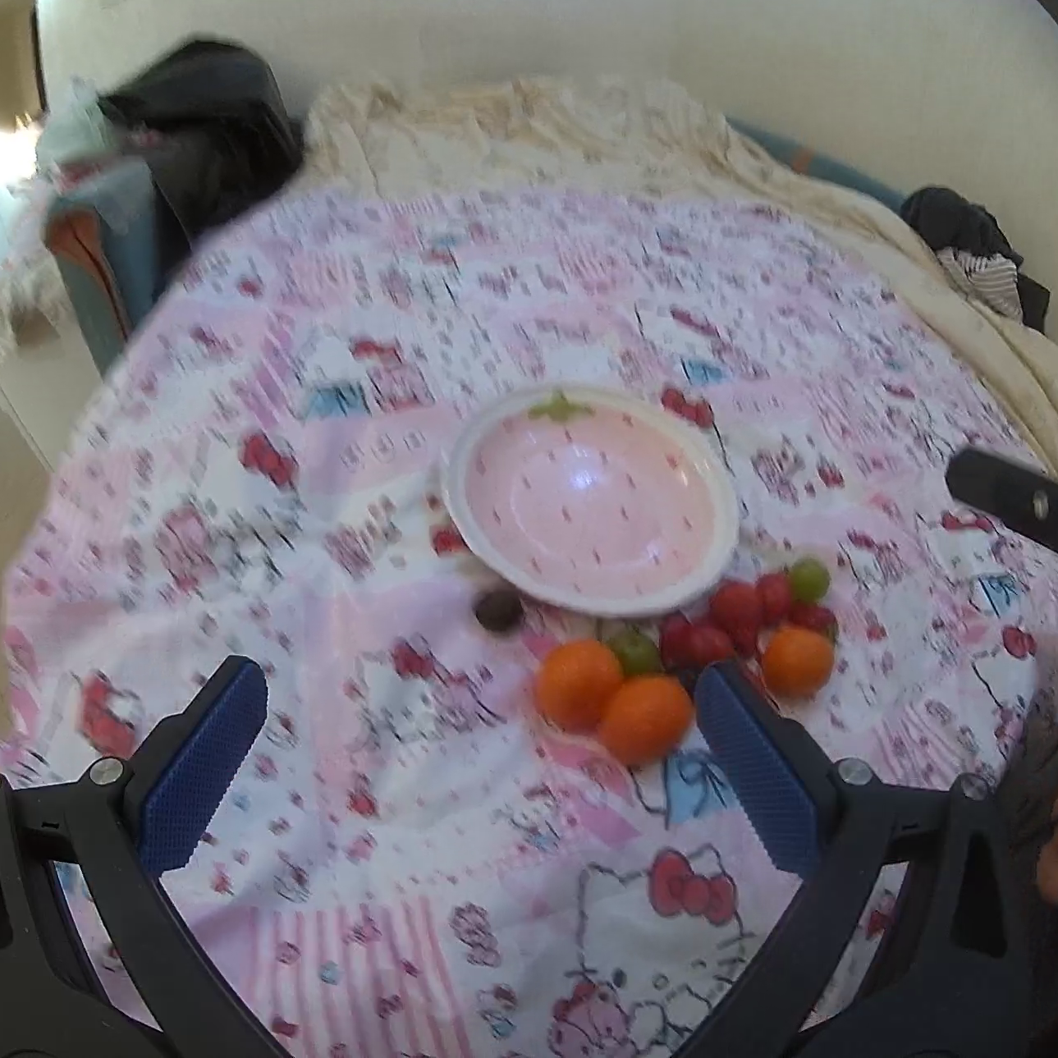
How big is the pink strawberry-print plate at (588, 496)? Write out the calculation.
True size ≈ 19.4 cm
Opposite edges: (451, 451), (732, 549)
Size in the image = √((732 − 451)² + (549 − 451)²) = 298 px
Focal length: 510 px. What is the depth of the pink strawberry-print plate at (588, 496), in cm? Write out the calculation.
Distance = focal length × true size / size in the image = 510 × 19.4 / 298 = 33.2 cm
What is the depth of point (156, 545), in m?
0.28
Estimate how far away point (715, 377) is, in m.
0.42
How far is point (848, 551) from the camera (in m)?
0.29
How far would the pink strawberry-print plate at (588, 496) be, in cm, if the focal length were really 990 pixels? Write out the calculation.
Distance = focal length × true size / size in the image = 990 × 19.4 / 298 = 64.4 cm
